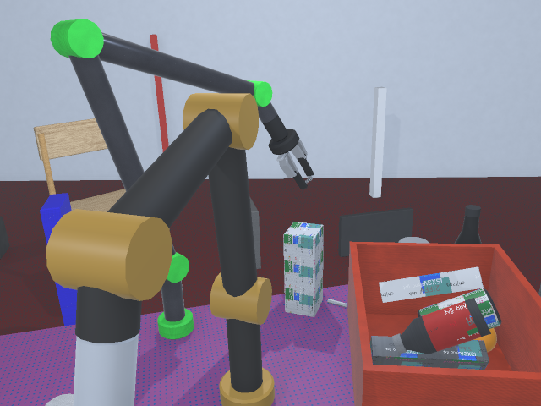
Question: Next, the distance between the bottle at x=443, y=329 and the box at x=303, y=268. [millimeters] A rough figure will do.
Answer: A straight line from the bottle at x=443, y=329 to the box at x=303, y=268 would be 342 mm long.

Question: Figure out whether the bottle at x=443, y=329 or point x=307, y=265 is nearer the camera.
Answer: Depth-wise, of point x=307, y=265 and the bottle at x=443, y=329, the nearer is the bottle at x=443, y=329.

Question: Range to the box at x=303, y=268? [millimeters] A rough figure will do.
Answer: The camera is separated from the box at x=303, y=268 by 995 mm.

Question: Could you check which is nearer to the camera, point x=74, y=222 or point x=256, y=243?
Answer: Of the two, point x=74, y=222 and point x=256, y=243, the one nearest the camera is point x=74, y=222.

